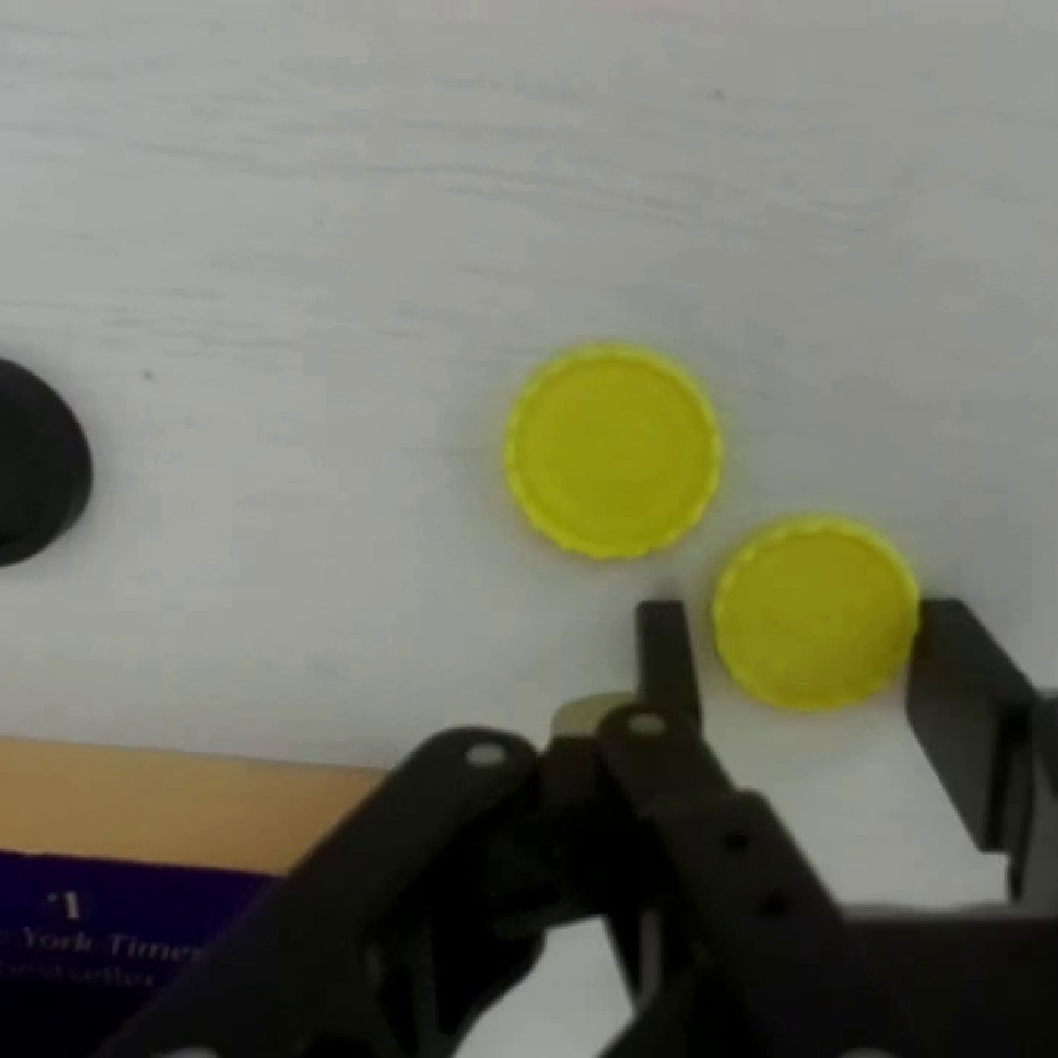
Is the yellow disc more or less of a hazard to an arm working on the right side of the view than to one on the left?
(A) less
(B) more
B
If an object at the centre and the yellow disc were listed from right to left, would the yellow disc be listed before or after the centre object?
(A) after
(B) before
B
